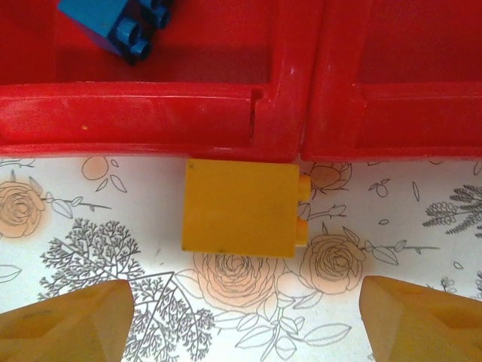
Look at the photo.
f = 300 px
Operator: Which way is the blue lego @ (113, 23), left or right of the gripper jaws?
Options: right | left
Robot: left
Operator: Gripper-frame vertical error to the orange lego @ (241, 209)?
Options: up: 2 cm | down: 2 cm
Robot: up: 2 cm
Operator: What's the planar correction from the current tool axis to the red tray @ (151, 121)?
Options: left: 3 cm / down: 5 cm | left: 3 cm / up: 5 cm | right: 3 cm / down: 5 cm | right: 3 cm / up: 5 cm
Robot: left: 3 cm / up: 5 cm
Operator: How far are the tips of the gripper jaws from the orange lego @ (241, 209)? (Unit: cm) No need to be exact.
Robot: 3 cm.
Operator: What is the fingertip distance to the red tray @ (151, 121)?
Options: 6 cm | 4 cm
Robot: 6 cm
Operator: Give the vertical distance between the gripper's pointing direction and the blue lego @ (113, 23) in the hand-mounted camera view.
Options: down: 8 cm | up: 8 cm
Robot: up: 8 cm
